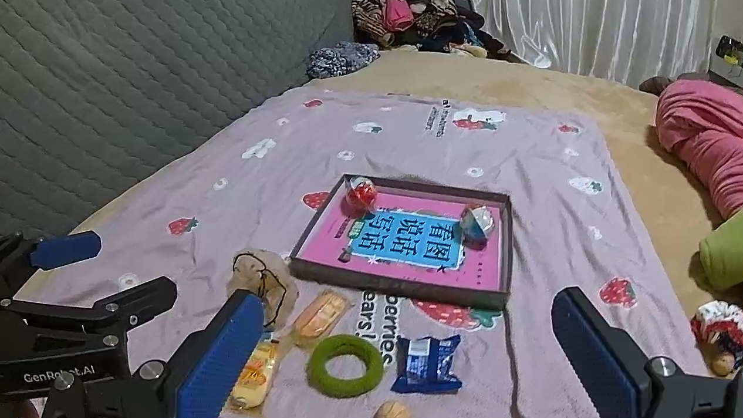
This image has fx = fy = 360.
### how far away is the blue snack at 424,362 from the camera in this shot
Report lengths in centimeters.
Depth: 34.8 cm.

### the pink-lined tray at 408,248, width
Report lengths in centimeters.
Something like 31.8 cm.

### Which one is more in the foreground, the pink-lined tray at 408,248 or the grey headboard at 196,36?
Should be the pink-lined tray.

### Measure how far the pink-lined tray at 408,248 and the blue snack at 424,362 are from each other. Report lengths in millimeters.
~215 mm

